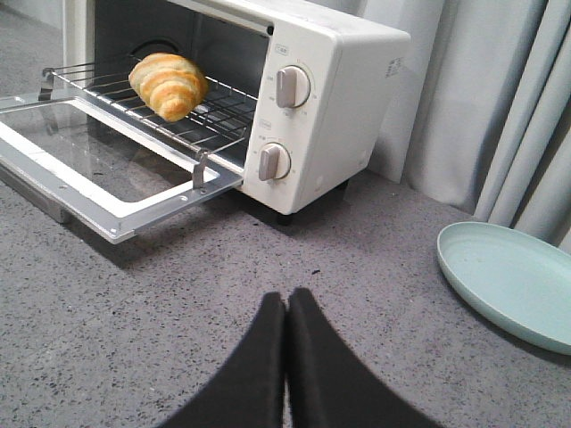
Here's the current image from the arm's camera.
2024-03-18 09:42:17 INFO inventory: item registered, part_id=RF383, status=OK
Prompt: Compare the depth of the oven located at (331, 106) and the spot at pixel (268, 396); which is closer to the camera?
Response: The spot at pixel (268, 396)

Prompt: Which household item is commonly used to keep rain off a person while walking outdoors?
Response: An umbrella

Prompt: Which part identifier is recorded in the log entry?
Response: RF383

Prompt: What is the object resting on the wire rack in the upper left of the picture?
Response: It is a croissant, or an imitation of one.

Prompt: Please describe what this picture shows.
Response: The picture shows a white toaster oven with its door open and a croissant on its rack, standing on a speckled grey surface with a pale green plate to the right and a light curtain behind.

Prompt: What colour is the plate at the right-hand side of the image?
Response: The plate is pale green.

